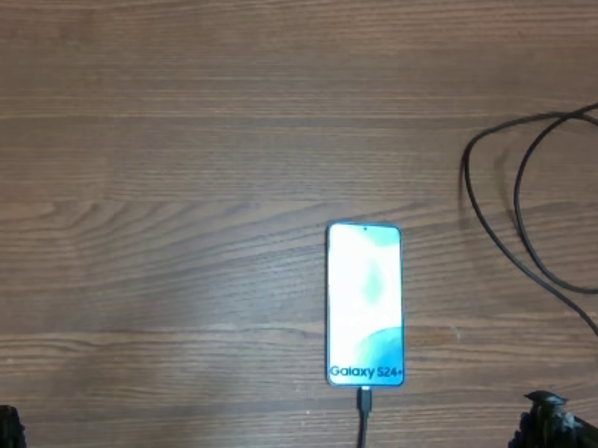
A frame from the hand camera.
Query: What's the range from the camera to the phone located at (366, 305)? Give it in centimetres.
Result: Depth: 46.4 centimetres.
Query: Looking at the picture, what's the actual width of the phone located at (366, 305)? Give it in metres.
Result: The phone located at (366, 305): about 0.073 metres.
